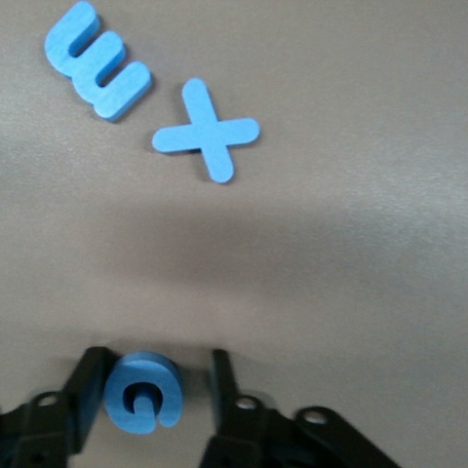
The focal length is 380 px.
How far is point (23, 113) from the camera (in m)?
0.141
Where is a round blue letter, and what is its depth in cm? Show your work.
Pixel: (140, 392)
Edges: (143, 353), (143, 434)
Span in pixels = 434 - 353 = 81 px
Physical span ≈ 3.3 cm
Depth = focal length * physical span / span in pixels = 380 * 3.3 / 81 = 15.5 cm
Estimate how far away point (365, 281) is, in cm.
14.8
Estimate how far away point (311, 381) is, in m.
0.155
